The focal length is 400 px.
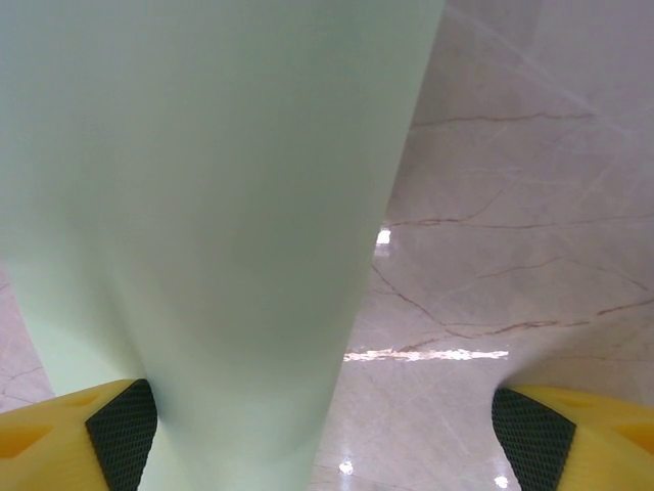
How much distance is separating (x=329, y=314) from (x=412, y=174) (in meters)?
0.035

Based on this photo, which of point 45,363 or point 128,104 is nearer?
point 128,104

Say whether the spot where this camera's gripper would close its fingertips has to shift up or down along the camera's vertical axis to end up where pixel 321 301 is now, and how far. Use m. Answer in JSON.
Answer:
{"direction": "up", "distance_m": 0.024}

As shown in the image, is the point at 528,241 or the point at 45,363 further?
the point at 45,363

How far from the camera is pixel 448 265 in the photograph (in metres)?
0.072

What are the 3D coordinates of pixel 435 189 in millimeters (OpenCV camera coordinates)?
(18, -9, 65)

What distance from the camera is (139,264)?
0.282 feet

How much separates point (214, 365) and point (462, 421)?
6.2cm

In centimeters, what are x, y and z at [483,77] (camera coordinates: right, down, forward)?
(2.2, -2.3, 5.5)

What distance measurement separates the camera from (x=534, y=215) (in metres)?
0.064

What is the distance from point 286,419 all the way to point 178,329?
0.127ft

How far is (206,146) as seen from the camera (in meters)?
0.068

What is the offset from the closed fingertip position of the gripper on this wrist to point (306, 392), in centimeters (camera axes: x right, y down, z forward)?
(-0.6, 0.1, 0.7)

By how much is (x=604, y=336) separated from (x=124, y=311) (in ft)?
0.336

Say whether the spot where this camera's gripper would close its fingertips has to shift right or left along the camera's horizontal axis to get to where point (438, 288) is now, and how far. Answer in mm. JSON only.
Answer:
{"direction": "right", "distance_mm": 20}

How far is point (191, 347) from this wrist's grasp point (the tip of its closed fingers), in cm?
3.5

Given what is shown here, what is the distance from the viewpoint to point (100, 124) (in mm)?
70

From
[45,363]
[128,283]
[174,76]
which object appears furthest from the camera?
[45,363]

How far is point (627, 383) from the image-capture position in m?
0.079

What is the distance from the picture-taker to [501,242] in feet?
0.222

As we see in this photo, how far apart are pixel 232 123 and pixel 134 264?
41 mm

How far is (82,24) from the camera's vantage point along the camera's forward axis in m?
0.061

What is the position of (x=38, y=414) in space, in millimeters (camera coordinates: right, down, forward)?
(-52, 31, 73)

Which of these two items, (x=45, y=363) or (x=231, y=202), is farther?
(x=45, y=363)

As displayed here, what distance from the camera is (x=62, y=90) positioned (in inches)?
2.67

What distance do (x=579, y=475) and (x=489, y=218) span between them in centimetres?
4.6

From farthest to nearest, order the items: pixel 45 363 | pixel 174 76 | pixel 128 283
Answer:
1. pixel 45 363
2. pixel 128 283
3. pixel 174 76
